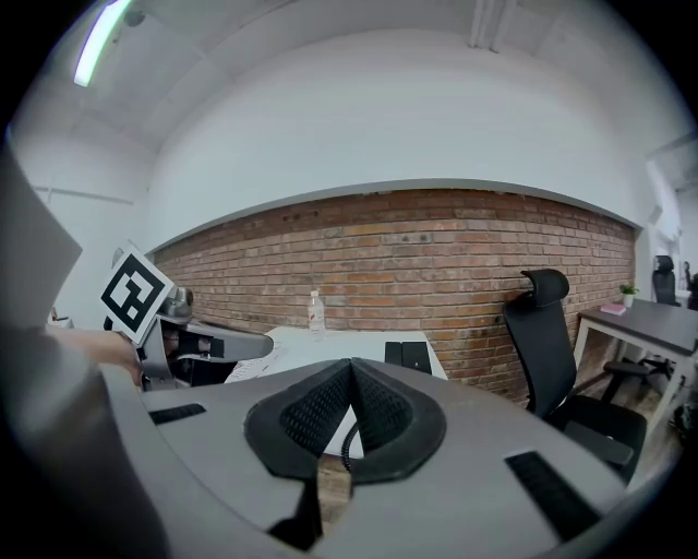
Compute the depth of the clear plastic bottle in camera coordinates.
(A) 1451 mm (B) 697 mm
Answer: B
